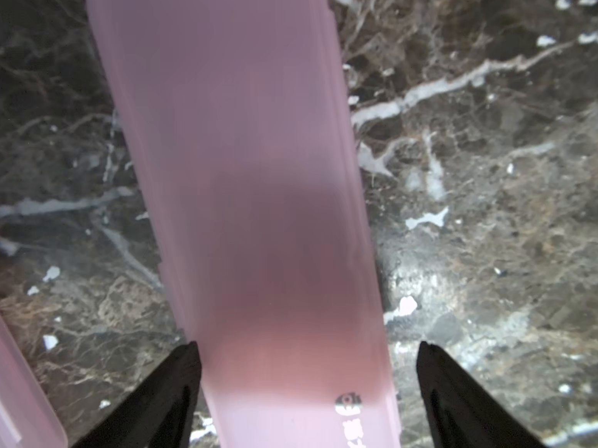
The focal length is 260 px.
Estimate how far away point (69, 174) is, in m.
0.10
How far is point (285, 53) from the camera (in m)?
0.10
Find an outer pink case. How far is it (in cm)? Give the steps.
Location: (221, 59)
Opposite edges: (154, 230), (362, 196)
Span in pixels = sqrt((362 - 154)^2 + (230 - 196)^2) = 211 px
True span: about 8.6 cm
Distance from the camera = focal length * true span / span in pixels = 260 * 8.6 / 211 = 10.6 cm
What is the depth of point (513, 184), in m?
0.11
